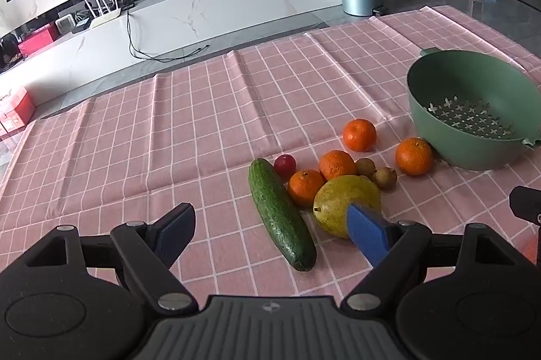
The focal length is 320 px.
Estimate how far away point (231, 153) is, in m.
0.439
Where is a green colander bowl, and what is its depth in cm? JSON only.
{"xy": [527, 94], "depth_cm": 33.4}
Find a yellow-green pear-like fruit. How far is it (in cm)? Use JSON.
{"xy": [338, 197], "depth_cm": 29.0}
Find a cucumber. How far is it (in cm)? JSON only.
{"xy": [280, 213], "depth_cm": 31.5}
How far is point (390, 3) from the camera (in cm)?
180.8
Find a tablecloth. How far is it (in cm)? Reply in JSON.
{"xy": [182, 124], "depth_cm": 51.7}
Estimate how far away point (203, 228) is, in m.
0.358
